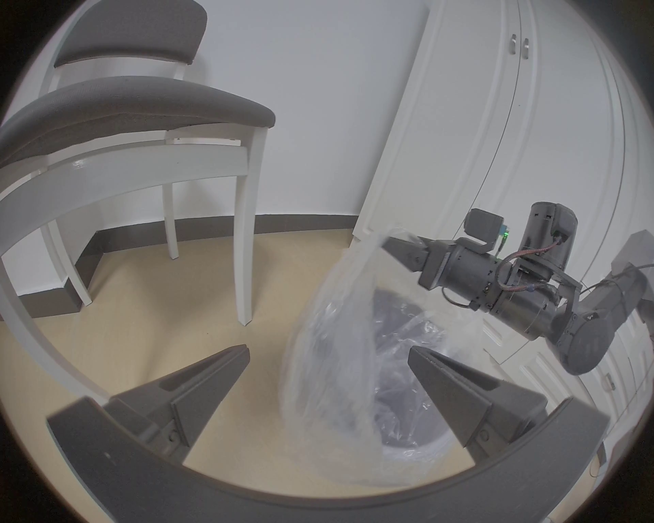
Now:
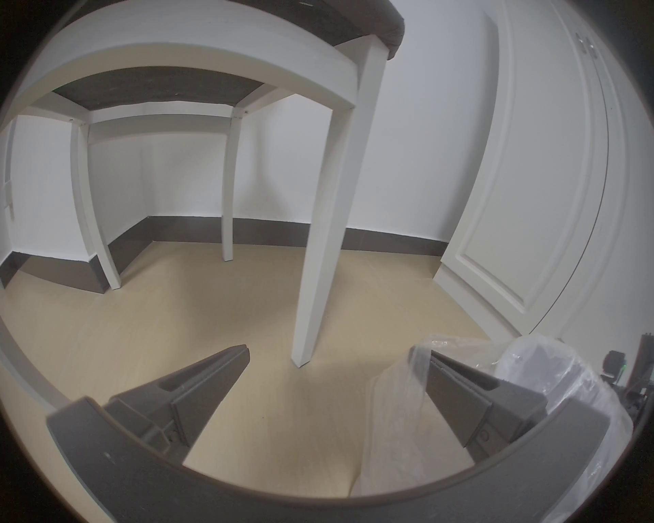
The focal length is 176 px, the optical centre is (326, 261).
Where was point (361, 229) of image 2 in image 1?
[285, 214]
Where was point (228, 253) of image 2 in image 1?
[174, 251]
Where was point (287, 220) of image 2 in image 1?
[219, 214]
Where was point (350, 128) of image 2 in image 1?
[246, 188]
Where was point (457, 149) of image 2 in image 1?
[370, 137]
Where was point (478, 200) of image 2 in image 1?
[378, 185]
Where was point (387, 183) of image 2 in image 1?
[303, 173]
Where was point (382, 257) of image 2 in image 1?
[304, 235]
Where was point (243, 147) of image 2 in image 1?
hidden
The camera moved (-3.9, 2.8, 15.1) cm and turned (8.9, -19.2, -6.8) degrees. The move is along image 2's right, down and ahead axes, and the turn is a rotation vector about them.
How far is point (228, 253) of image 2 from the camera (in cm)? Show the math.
Match in image 1: (174, 251)
Lens distortion: too large to triangulate
Depth ≈ 46.5 cm
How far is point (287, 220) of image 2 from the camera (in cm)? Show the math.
Match in image 1: (219, 214)
Lens distortion: too large to triangulate
Depth ≈ 59.1 cm
